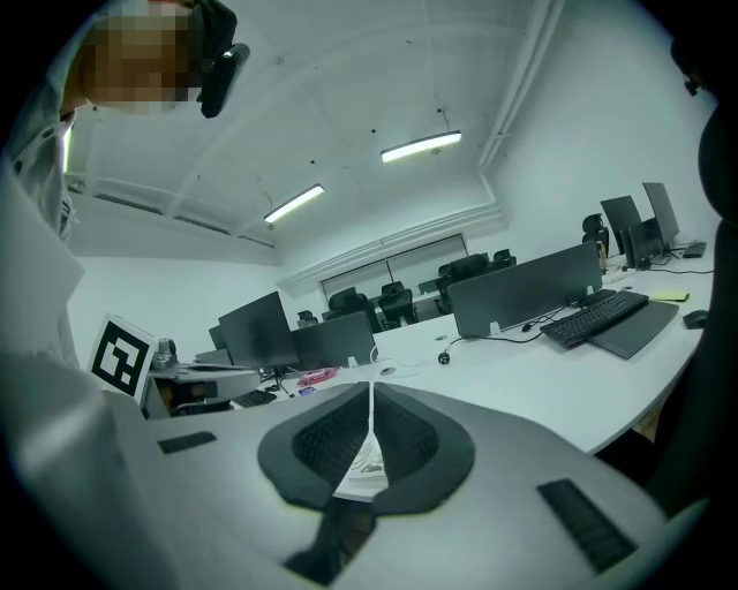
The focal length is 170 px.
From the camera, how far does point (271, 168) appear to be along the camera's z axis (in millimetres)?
2252

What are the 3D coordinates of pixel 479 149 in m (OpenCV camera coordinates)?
(2.097, -2.814, 2.462)

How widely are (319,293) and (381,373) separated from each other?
3.789m

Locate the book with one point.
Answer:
[363,467]

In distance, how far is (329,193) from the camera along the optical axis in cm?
326.0

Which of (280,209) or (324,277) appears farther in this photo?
(324,277)

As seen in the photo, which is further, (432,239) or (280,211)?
(432,239)

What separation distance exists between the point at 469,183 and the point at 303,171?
3.173 metres

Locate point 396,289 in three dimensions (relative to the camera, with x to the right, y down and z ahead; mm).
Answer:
(364, -60, 2505)

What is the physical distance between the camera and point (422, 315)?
339.0 centimetres

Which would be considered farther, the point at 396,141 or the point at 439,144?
the point at 396,141

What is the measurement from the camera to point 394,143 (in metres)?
2.405

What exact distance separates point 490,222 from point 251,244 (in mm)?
5456

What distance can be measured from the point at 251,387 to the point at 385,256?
3852mm

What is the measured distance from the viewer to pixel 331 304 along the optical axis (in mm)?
1678

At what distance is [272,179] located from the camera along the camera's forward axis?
2.465 m

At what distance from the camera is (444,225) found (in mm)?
3178

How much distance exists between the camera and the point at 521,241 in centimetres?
257.5
